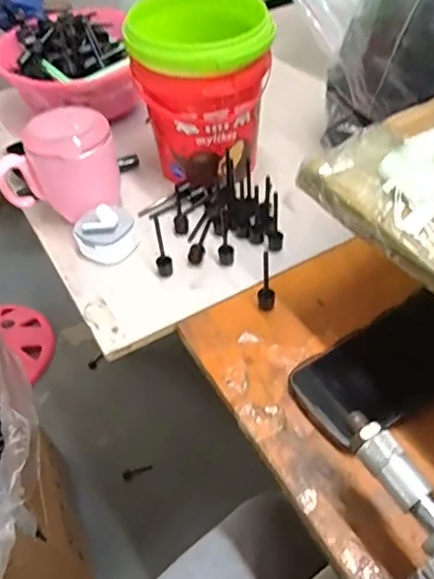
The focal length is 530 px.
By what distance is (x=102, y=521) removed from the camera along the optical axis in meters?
1.050

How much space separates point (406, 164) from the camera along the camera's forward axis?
0.341 m

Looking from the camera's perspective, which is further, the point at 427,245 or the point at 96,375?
the point at 96,375

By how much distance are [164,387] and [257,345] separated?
0.807 metres

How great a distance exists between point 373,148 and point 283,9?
59.3cm

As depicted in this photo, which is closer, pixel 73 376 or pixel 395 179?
pixel 395 179

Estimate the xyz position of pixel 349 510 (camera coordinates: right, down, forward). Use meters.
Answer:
(0.089, 0.148, 0.340)

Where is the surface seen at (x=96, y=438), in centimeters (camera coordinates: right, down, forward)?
(-27.1, 33.8, 117.9)

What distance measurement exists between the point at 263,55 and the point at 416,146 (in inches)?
8.36

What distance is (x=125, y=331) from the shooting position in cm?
45.7

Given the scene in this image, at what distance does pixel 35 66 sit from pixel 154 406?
0.747 metres

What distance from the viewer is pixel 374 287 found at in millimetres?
460

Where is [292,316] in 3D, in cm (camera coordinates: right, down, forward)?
(6.5, 2.4, 45.2)

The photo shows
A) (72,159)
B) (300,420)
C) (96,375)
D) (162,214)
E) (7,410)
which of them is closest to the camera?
(300,420)

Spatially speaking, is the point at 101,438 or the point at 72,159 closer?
the point at 72,159

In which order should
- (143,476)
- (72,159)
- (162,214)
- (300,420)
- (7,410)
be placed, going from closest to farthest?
1. (300,420)
2. (72,159)
3. (162,214)
4. (7,410)
5. (143,476)

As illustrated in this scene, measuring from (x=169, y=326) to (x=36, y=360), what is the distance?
985 millimetres

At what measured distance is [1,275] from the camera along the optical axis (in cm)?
158.0

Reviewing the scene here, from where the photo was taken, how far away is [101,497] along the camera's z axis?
1.090m

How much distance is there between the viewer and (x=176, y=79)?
1.596ft

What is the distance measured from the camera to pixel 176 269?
501 mm

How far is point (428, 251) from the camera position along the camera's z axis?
0.307 metres

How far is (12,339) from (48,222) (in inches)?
34.93
